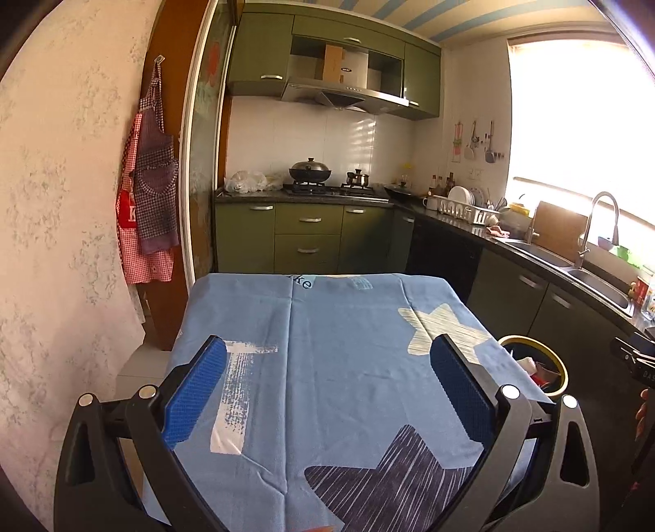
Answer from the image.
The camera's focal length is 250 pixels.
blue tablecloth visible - true
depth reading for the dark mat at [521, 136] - dark mat not visible
